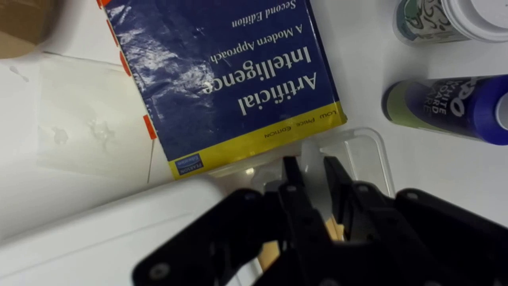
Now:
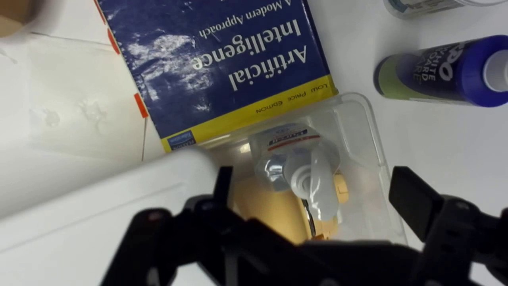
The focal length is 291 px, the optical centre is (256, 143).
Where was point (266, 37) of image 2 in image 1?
[276, 63]
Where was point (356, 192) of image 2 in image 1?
hidden
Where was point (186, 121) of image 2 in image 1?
[194, 144]
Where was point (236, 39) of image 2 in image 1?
[247, 64]
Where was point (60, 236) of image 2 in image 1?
[66, 260]
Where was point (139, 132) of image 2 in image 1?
[147, 152]
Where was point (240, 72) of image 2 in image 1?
[250, 97]
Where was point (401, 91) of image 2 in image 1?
[409, 120]
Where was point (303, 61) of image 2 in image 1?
[312, 87]
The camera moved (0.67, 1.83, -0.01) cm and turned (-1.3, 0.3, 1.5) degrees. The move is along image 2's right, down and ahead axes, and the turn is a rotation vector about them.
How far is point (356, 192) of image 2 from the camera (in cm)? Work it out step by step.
Same point in image 1: hidden, so can't triangulate
Depth: about 35.2 cm
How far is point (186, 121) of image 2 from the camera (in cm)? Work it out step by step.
Same point in image 1: (194, 144)
Lens distortion: small
Without the rotation = (194, 144) rotated by (1.3, -0.3, -1.5) degrees = (192, 139)
Shift in y = 139 - 121 = 18 px
Pixels from centre = 139 - 143 = -4 px
Depth = (focal length * move down - pixels from centre * move ahead) / shift = (291 * 1.83 - (-4) * (-0.01)) / 18 = (532.53 - 0.04) / 18 = 532.49 / 18 = 29.6 cm
